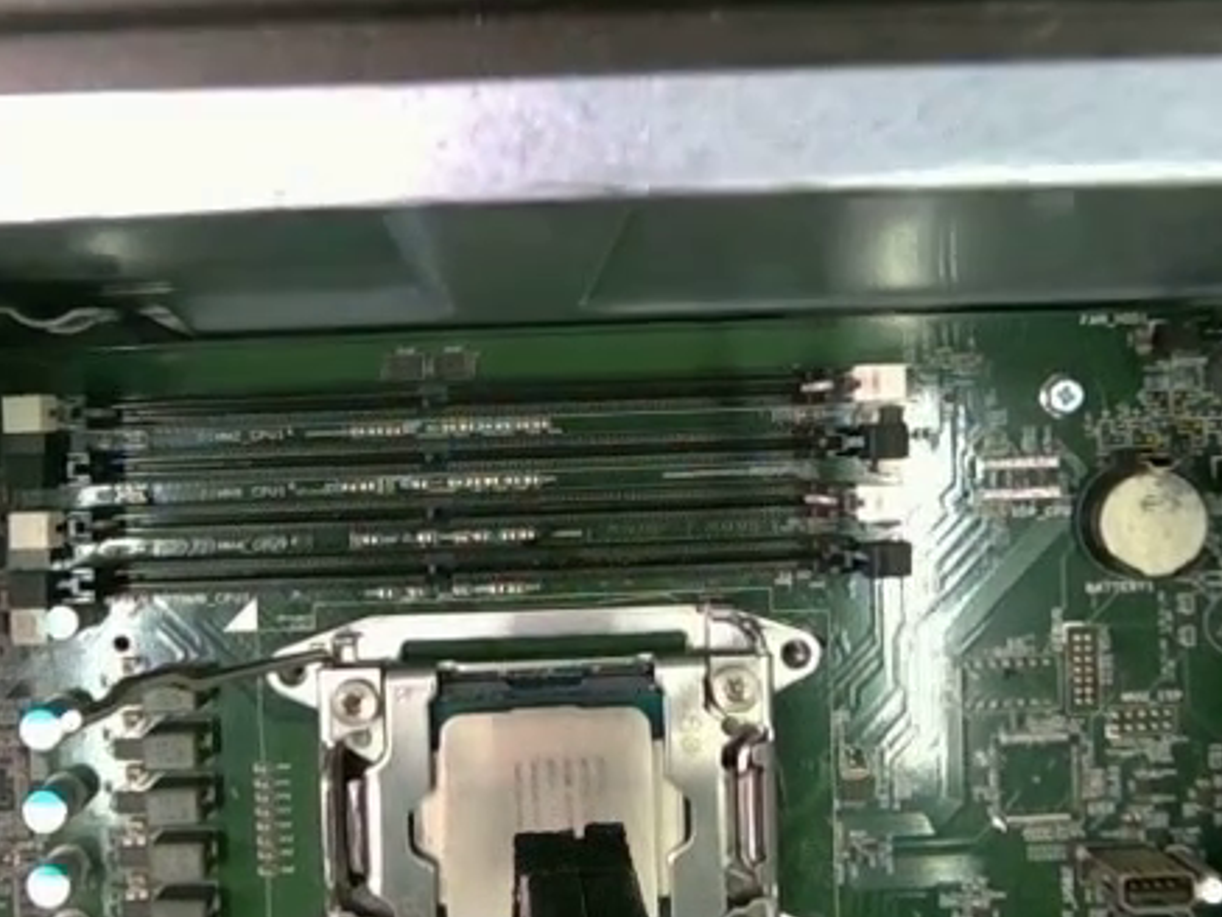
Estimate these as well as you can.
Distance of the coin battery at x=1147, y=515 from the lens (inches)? 8.0 in
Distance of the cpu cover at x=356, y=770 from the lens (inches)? 8.1 in
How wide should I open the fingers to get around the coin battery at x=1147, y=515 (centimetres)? 2.3 cm
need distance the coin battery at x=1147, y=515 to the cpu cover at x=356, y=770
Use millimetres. 153 mm
